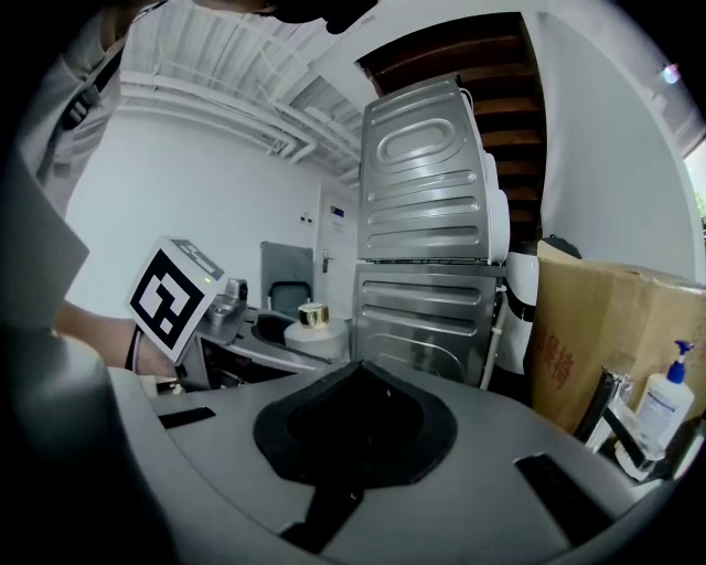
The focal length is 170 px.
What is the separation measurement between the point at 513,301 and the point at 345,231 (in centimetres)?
233.5

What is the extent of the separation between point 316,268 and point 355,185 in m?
1.57

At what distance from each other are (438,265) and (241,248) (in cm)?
174.2

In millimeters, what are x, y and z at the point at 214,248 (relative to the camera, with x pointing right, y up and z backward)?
(-1336, 296, -1253)

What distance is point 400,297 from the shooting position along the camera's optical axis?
547 mm

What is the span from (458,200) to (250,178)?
196.1cm

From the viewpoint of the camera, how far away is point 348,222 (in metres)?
2.63

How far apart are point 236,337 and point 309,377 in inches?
2.95

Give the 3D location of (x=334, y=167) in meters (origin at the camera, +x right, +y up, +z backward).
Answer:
(-0.364, 1.746, -2.263)

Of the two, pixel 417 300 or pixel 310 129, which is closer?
pixel 417 300

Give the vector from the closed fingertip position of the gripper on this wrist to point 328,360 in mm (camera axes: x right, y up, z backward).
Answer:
(-20, -17, -31)

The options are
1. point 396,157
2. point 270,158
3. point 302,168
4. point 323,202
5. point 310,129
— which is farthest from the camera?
point 323,202

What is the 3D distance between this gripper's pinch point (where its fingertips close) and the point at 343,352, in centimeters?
5.7

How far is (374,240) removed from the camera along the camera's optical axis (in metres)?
0.60

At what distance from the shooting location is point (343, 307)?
8.719 feet

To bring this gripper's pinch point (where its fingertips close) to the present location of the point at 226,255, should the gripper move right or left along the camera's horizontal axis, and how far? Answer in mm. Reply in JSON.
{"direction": "left", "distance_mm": 1254}

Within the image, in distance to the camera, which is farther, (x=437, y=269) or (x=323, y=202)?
(x=323, y=202)

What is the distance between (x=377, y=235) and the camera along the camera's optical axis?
1.956 feet

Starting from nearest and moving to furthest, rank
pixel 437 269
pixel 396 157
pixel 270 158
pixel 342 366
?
pixel 342 366 < pixel 437 269 < pixel 396 157 < pixel 270 158

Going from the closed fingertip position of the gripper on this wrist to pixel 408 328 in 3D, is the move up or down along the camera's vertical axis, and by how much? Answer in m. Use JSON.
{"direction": "down", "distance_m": 0.106}

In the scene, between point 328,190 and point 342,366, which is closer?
point 342,366

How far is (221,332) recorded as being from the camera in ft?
0.33

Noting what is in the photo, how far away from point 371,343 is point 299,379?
0.58m

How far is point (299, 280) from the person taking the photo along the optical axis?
180.0 cm

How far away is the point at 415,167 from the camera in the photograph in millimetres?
498

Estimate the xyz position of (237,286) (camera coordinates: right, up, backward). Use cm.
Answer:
(-11.5, -0.5, -13.9)

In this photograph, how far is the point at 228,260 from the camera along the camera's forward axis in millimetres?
1366
